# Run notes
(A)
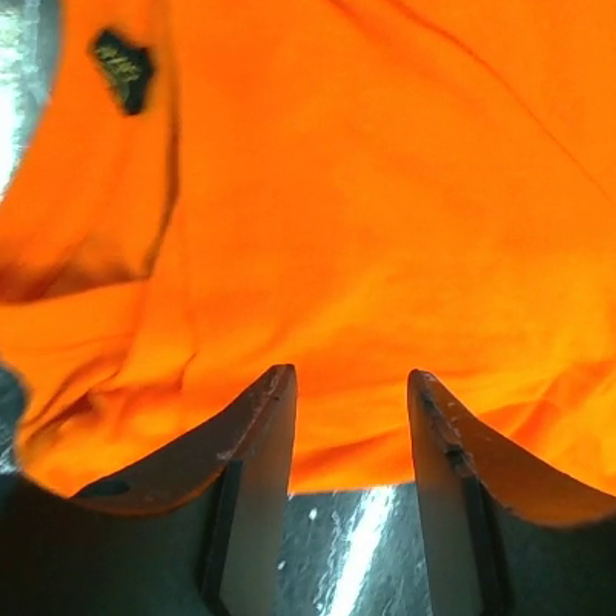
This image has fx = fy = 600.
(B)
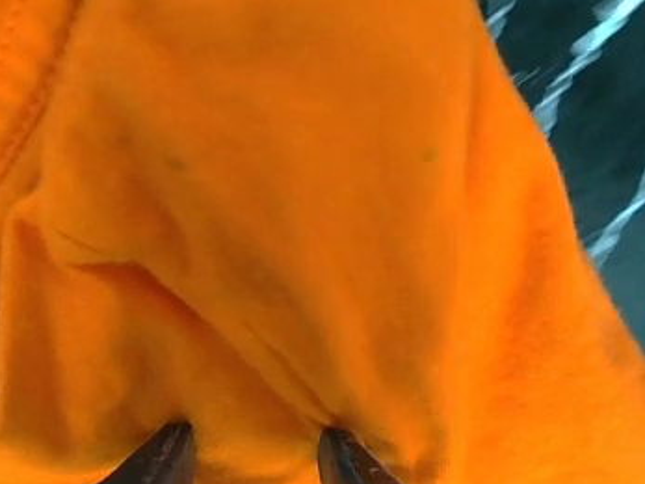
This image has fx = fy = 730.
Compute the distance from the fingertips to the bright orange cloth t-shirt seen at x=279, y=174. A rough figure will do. Roughly 6 centimeters
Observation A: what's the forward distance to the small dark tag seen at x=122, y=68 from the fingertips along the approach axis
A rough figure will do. Roughly 6 centimeters
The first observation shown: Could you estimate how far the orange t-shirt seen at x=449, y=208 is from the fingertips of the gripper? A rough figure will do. Roughly 7 centimeters
